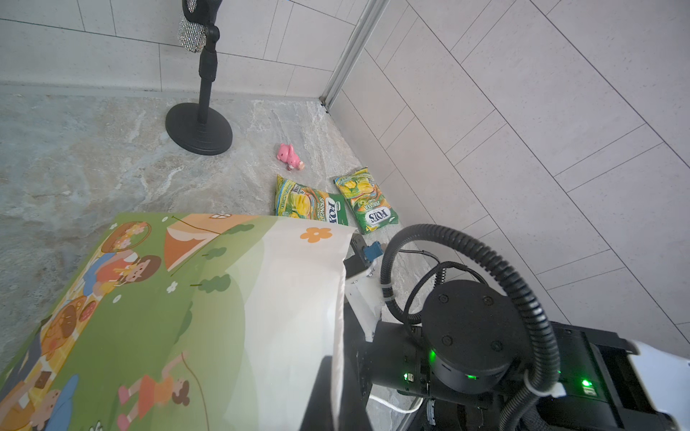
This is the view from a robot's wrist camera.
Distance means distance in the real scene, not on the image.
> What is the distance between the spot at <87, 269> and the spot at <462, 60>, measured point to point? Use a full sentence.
The direct distance between the spot at <87, 269> and the spot at <462, 60> works out to 70.9 cm.
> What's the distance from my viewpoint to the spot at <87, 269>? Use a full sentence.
In camera coordinates, the spot at <87, 269> has a depth of 25.0 cm.
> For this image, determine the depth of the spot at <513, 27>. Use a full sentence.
Looking through the camera, the spot at <513, 27> is about 45.4 cm away.
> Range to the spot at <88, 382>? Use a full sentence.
Relative to the camera, the spot at <88, 382> sits at a depth of 15.8 cm.
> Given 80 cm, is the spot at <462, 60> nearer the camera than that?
yes
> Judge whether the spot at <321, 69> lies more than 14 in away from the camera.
yes
